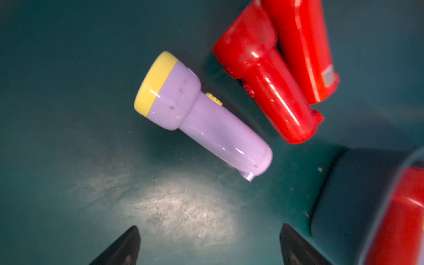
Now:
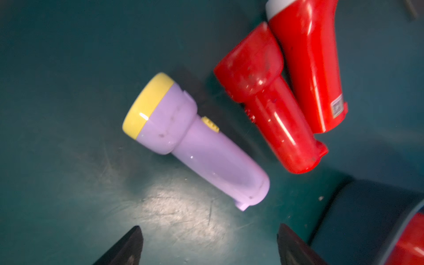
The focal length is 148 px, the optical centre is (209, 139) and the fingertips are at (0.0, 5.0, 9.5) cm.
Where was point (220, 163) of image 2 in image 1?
[225, 134]
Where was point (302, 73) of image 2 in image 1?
[294, 46]
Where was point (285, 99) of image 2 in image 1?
[280, 70]
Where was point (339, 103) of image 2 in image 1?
[330, 73]
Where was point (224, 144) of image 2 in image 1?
[228, 117]
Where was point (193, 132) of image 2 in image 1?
[198, 107]
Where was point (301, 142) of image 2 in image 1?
[298, 111]
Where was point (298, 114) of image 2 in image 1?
[294, 85]
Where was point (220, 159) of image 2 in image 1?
[225, 131]
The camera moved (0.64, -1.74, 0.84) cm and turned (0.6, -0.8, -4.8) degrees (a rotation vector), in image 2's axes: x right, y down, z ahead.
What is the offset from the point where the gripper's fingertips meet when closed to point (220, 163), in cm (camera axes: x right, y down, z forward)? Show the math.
Match in image 1: (225, 134)
Lens distortion: small, but non-square pixels can throw off triangulation
Estimated depth ≈ 10.8 cm
Right of the camera ≈ 0.8 cm
Down from the camera ≈ 1.6 cm
Offset = (right, down, depth) - fingertips = (0.8, 1.6, 10.8) - (0.0, 5.0, 9.5) = (0.8, -3.4, 1.3) cm
Would closing now pinch that exact spot? no
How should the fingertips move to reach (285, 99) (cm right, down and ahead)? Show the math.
Match in image 1: (280, 70)
Lens distortion: small, but non-square pixels can throw off triangulation
Estimated depth ≈ 11.1 cm
Right of the camera ≈ 5.7 cm
Down from the camera ≈ -2.8 cm
Offset = (right, down, depth) - fingertips = (5.7, -2.8, 11.1) - (0.0, 5.0, 9.5) = (5.7, -7.8, 1.6) cm
Would closing now pinch that exact spot? no
